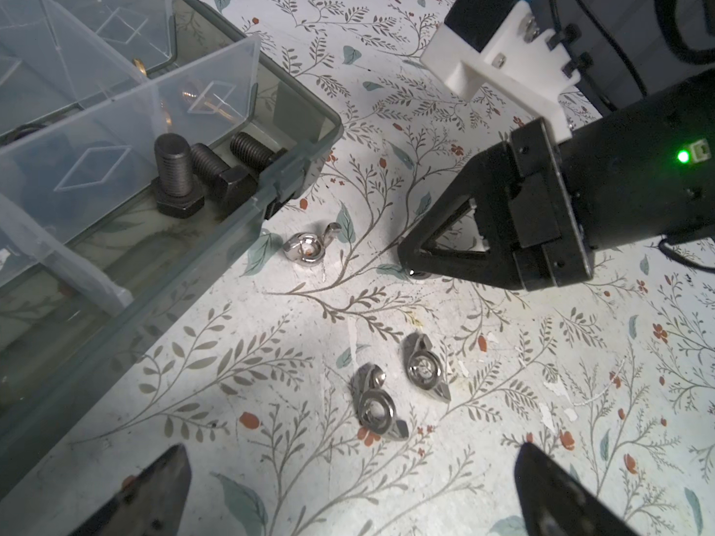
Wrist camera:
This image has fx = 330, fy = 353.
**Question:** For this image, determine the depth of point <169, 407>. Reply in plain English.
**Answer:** Along the camera's viewing axis, point <169, 407> is 14.4 centimeters out.

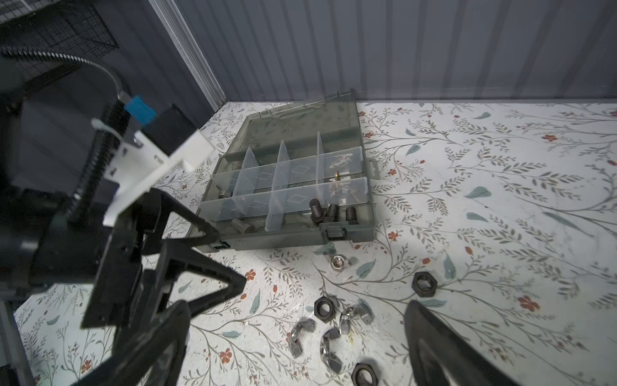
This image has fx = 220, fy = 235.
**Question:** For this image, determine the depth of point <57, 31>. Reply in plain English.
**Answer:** Along the camera's viewing axis, point <57, 31> is 46.7 centimeters out.

